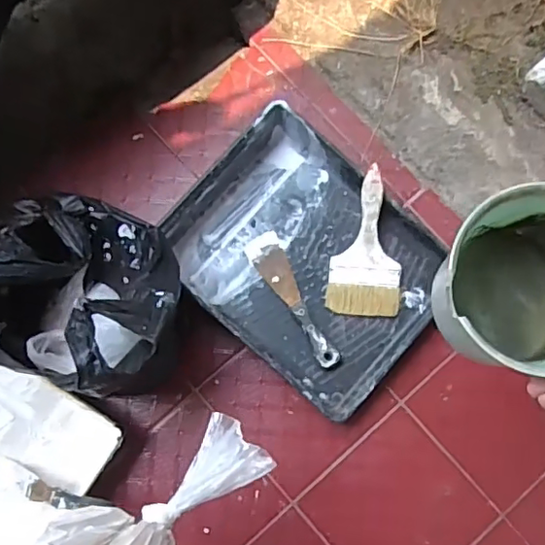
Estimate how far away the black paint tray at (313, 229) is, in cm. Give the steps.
Endpoints: (209, 171), (407, 351)
Real size ≈ 36.8 cm
Size in pixels = √((407 − 209)² + (351 − 171)²) = 268 px
Focal length ≈ 590 px
Distance from the camera = focal length × real size ÷ size in pixels = 590 × 36.8 ÷ 268 = 81.0 cm
